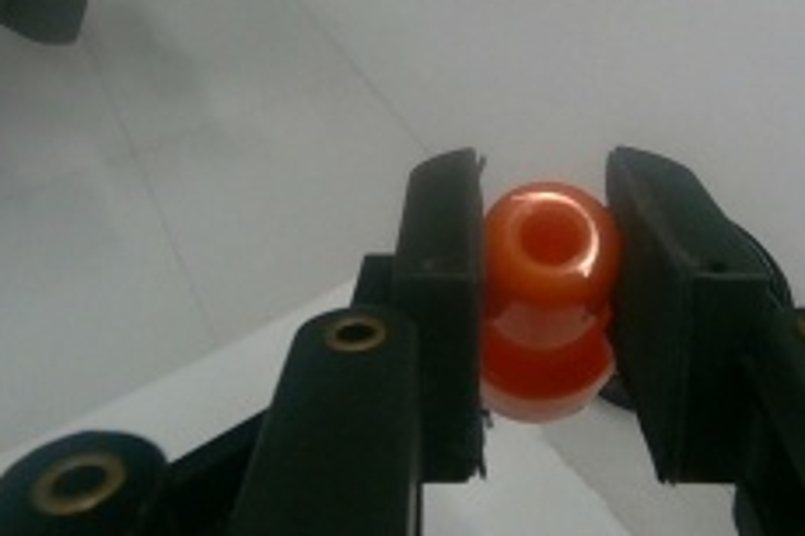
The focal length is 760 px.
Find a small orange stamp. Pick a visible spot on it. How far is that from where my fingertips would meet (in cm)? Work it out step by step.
Where the fingertips would meet: pixel (538, 215), depth: about 11.2 cm
Small orange stamp: pixel (544, 306), depth: about 9.0 cm
Forward = object depth - fingertip depth = 9.0 - 11.2 = -2.2 cm
Right of the fingertips: about -0.1 cm
Down from the fingertips: about 1.0 cm
Distance = sqrt(forward^2 + right^2 + down^2) = sqrt((-2.2)^2 + (-0.1)^2 + 1.0^2) = 2.4 cm
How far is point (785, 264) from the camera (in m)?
0.233
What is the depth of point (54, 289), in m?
0.236
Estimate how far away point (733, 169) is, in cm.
26.6
